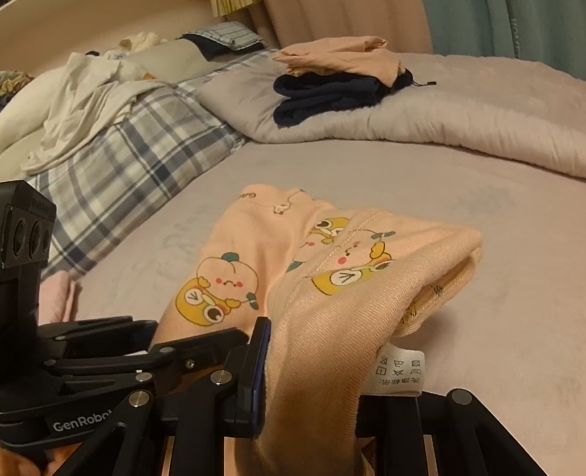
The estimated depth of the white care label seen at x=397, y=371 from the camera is 3 inches.
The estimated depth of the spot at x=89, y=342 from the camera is 5 inches.
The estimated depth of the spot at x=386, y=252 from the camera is 4 inches.
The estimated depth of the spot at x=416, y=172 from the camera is 15 inches.
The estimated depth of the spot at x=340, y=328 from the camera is 3 inches.
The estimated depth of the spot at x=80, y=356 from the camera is 4 inches.
